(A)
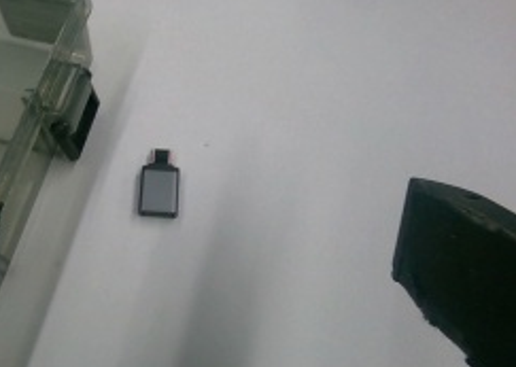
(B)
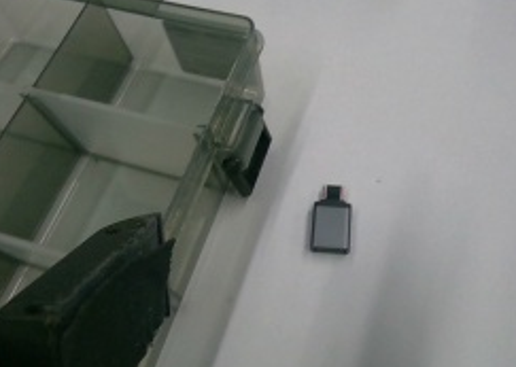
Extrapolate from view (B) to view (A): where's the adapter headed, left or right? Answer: left
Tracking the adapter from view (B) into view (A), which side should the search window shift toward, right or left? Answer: left
